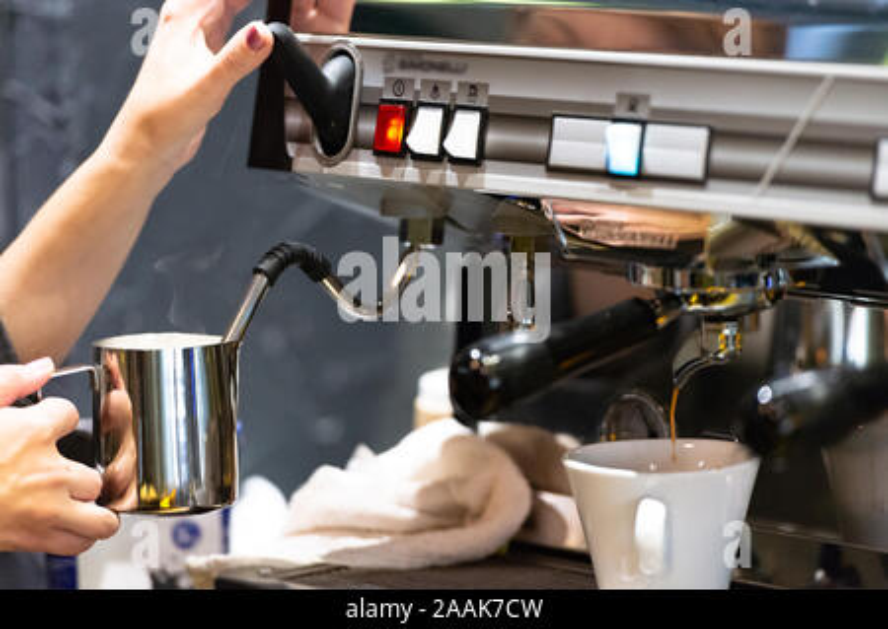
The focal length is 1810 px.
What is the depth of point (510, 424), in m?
1.271
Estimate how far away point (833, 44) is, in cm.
88.4
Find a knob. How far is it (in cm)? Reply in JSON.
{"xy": [318, 87], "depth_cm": 98.4}
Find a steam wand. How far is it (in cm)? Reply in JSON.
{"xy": [318, 277], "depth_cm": 108.6}
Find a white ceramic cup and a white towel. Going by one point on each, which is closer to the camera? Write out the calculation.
White ceramic cup: pixel (662, 511), depth ≈ 94.4 cm
White towel: pixel (397, 507), depth ≈ 121.1 cm
Comparison: 94.4 < 121.1
Closer: white ceramic cup
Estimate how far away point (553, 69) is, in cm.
94.0
